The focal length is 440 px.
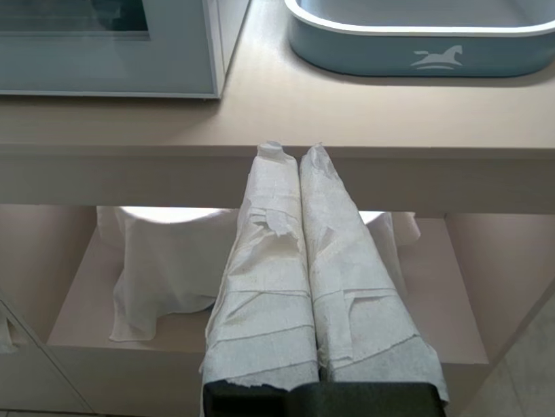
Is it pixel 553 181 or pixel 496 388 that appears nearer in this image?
pixel 553 181

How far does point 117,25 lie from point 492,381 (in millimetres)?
1228

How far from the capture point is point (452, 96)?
49.4 cm

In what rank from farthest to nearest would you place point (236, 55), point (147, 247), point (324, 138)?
point (147, 247) > point (236, 55) > point (324, 138)

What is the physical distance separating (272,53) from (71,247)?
2.022ft

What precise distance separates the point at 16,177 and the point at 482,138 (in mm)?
501

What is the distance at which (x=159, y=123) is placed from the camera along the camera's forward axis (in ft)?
1.520

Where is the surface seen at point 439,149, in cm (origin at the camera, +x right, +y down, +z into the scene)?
(15.7, -5.8, 43.6)

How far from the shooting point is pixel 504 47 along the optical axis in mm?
491

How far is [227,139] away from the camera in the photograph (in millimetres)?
445

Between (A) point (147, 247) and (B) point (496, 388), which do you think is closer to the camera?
(A) point (147, 247)

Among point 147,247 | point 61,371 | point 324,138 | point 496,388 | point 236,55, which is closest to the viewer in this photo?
point 324,138

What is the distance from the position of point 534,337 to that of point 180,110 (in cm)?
124.1

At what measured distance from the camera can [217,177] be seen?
18.58 inches

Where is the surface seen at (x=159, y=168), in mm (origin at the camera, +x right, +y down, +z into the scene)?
(-127, -43, 465)

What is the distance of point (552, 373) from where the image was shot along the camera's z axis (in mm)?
1211

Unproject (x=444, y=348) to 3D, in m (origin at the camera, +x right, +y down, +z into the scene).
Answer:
(0.303, 0.255, 0.819)

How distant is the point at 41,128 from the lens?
0.457m

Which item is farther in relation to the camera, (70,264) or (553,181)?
(70,264)

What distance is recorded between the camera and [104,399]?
1.006 meters

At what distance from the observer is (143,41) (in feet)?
1.409

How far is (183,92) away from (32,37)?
159mm

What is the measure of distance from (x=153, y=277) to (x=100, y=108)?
1.240 ft
